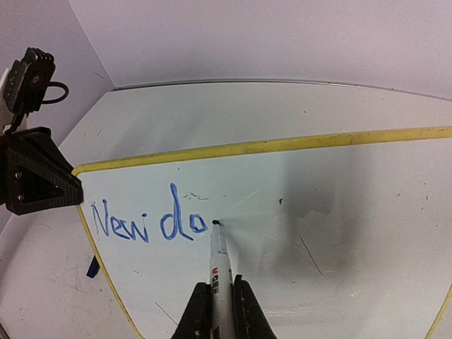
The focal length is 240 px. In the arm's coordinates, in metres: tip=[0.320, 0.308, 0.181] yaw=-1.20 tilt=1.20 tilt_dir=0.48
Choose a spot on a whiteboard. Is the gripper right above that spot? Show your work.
Whiteboard: at (340, 234)
Spot straight below the gripper: (266, 326)
Error right in the picture ≈ 0.059 m
Error up in the picture ≈ 0.032 m
Picture right, in the arm's axes = (cos(yaw), sin(yaw)) = (cos(-1.20), sin(-1.20)) = (0.362, -0.932)
Picture up, in the arm's axes = (-sin(yaw), cos(yaw)) = (0.932, 0.362)
Move = error right × picture right + error up × picture up = 0.059 × (0.362, -0.932) + 0.032 × (0.932, 0.362) = (0.051, -0.043) m
Target = tip + move = (0.320, 0.308) + (0.051, -0.043) = (0.371, 0.265) m
Length of the move = √(0.051² + (-0.043)²) = 0.067 m
Lined up (within 0.02 m)? 0.067 ≥ 0.02, so no
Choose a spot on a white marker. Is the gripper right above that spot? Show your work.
White marker: at (223, 330)
Spot straight below the gripper: (266, 326)
Error right in the picture ≈ 0.005 m, ignoring height (the point only appears left of the landing spot because of the viewpoint)
Error up in the picture ≈ -0.018 m
Picture right, in the arm's axes = (cos(yaw), sin(yaw)) = (cos(-1.20), sin(-1.20)) = (0.362, -0.932)
Picture up, in the arm's axes = (-sin(yaw), cos(yaw)) = (0.932, 0.362)
Move = error right × picture right + error up × picture up = 0.005 × (0.362, -0.932) + (-0.018) × (0.932, 0.362) = (-0.015, -0.011) m
Target = tip + move = (0.320, 0.308) + (-0.015, -0.011) = (0.305, 0.297) m
Length of the move = √((-0.015)² + (-0.011)²) = 0.019 m
Lined up (within 0.02 m)? 0.019 < 0.02, so yes
